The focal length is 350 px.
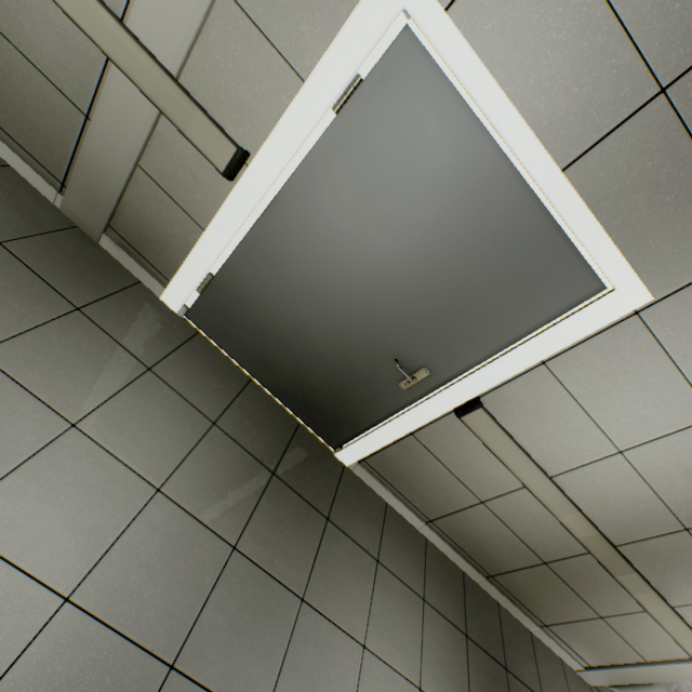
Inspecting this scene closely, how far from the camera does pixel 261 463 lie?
223cm

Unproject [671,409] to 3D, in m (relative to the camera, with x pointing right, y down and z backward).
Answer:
(1.83, 0.36, -1.94)

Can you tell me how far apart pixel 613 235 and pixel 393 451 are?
1.87m

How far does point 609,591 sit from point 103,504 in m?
3.65

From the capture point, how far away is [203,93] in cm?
174

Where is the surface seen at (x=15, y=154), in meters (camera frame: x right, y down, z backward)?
(-2.03, -1.18, -2.12)

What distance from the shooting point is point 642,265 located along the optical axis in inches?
64.7

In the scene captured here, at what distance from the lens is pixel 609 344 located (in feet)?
6.09

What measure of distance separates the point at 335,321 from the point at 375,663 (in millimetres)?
2023

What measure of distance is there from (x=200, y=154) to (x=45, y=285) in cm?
112

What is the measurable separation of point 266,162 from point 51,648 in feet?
7.20

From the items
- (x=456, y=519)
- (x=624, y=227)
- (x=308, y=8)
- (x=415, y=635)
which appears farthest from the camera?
(x=456, y=519)

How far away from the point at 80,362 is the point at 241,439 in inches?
38.5

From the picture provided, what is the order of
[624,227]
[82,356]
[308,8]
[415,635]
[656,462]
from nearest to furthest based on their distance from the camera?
[308,8], [624,227], [82,356], [656,462], [415,635]

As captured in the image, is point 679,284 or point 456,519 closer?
point 679,284

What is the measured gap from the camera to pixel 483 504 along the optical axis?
2.64 metres

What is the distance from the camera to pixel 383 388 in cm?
232

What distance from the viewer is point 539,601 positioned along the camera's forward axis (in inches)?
120

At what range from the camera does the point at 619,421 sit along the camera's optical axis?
6.73 feet

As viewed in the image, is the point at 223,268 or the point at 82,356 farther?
the point at 223,268

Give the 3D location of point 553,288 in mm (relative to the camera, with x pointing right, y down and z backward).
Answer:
(1058, -296, -1769)

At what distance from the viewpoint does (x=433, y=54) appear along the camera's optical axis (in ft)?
4.79

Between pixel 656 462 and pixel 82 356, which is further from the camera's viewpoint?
pixel 656 462
